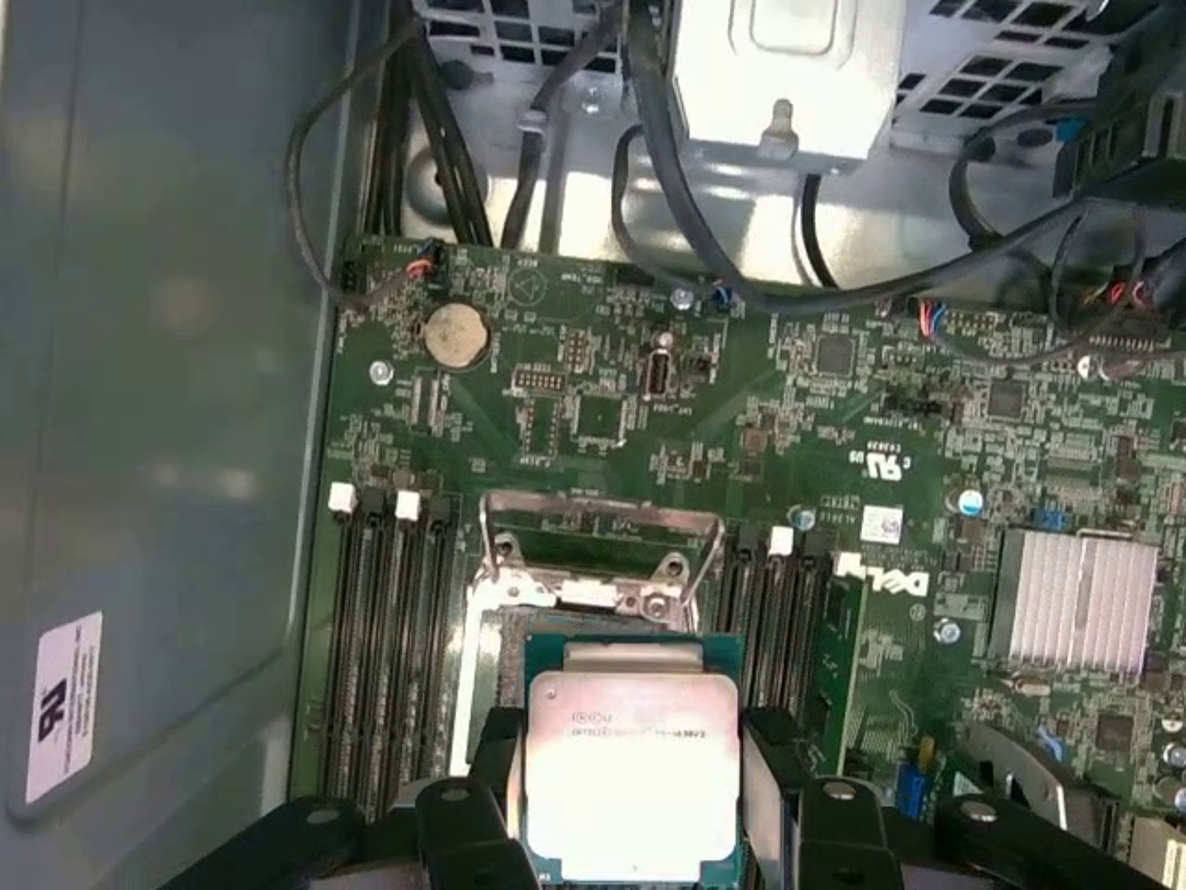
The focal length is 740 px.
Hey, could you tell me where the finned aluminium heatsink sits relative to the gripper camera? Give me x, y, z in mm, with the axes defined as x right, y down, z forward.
(155, 49, 234)

